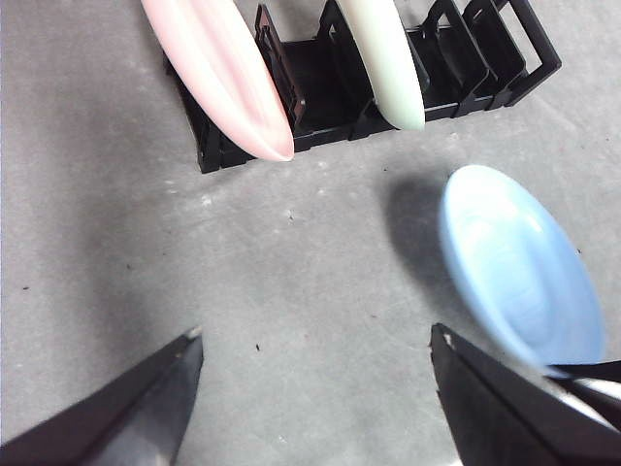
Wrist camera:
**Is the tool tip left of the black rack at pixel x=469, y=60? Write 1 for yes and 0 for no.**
1

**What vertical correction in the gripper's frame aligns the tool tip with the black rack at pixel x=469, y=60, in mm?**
79 mm up

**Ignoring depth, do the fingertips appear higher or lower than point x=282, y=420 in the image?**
higher

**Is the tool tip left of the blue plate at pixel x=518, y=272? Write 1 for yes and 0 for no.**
1

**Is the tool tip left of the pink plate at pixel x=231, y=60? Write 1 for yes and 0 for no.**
0

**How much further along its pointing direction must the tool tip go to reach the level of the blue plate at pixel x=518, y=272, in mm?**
313 mm

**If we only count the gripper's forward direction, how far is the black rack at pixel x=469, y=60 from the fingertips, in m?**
0.410 m

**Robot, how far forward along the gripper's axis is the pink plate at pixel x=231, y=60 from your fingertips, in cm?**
28.6 cm

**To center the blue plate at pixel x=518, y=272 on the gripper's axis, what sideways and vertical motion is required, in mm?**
208 mm right and 128 mm down

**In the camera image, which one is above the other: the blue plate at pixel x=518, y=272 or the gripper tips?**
the blue plate at pixel x=518, y=272

